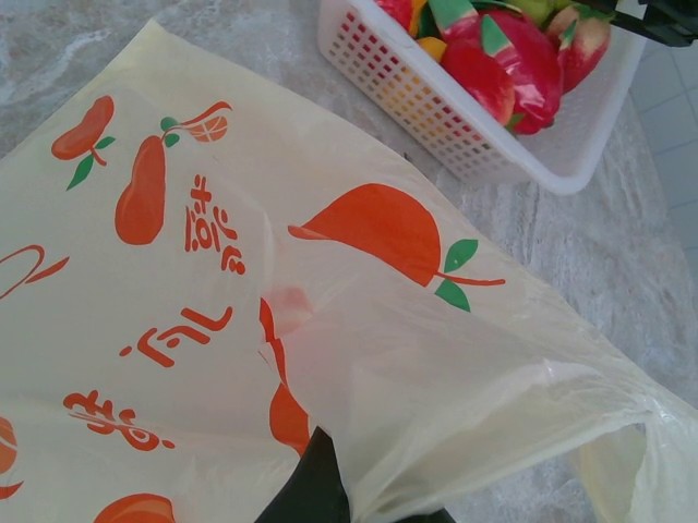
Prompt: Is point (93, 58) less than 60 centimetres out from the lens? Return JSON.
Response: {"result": true}

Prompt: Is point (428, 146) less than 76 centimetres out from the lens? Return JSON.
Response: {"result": true}

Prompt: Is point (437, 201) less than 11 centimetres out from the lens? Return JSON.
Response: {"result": false}

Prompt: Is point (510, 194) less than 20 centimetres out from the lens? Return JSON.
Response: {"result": false}

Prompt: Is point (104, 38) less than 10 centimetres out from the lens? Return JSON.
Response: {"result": false}

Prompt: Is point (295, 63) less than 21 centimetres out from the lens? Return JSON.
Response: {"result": false}

